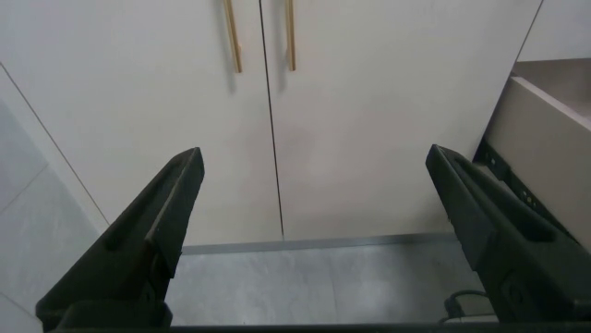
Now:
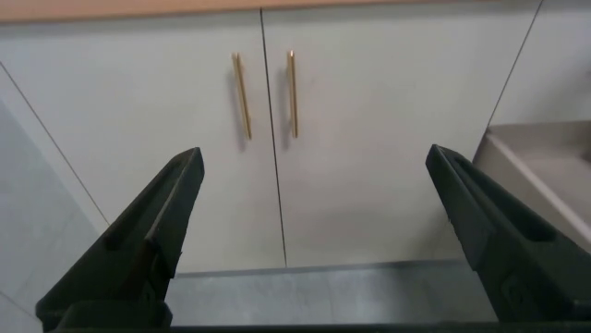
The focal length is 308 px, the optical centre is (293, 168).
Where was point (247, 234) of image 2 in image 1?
[240, 200]
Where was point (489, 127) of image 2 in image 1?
[514, 67]
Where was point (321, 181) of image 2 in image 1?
[323, 134]
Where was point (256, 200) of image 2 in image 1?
[249, 157]
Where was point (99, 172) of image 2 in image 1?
[68, 120]
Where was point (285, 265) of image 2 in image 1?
[283, 238]
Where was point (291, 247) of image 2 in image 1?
[289, 217]
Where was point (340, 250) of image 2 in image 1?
[343, 220]
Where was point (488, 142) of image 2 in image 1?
[513, 85]
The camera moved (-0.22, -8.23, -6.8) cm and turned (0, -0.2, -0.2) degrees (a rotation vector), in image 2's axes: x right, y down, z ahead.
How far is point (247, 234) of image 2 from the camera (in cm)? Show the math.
Match in image 1: (240, 200)
Lens distortion: small
Corrected for the turn = (240, 200) rotated by (0, 0.2, 0.2) degrees = (241, 200)
Parallax in y = 200 − 234 = -34 px
Pixels from centre = 200 − 168 = 32 px
Depth = (focal length × move down − pixels from centre × move ahead) / parallax = (308 × (-8.23) − 32 × (-6.8)) / (-34) = (-2534.84 − (-217.6)) / (-34) = -2317.24 / (-34) = 68.2 cm
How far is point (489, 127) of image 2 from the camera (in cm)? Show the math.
Match in image 1: (514, 67)
Lens distortion: small
Corrected for the turn = (514, 67) rotated by (0, 0.2, 0.2) degrees = (516, 68)
Parallax in y = 68 − 127 = -59 px
Pixels from centre = 68 − 168 = -100 px
Depth = (focal length × move down − pixels from centre × move ahead) / parallax = (308 × (-8.23) − (-100) × (-6.8)) / (-59) = (-2534.84 − 680) / (-59) = -3214.84 / (-59) = 54.5 cm
